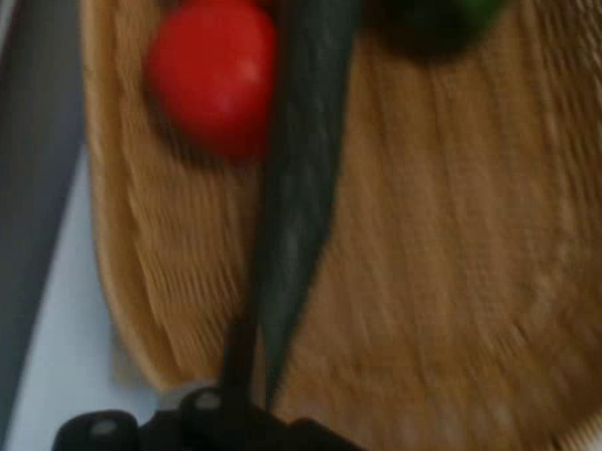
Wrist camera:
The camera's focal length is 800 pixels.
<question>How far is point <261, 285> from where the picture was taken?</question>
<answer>I'd estimate 33.3 centimetres.</answer>
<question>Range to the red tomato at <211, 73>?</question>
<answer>36.5 centimetres.</answer>
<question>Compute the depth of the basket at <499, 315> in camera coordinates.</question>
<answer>Roughly 38.2 centimetres from the viewpoint.</answer>
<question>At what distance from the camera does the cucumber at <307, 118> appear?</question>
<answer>I'd estimate 34.1 centimetres.</answer>
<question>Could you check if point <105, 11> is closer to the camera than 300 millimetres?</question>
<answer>no</answer>
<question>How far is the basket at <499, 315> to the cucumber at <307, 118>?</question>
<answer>Best guess: 13.3 centimetres.</answer>
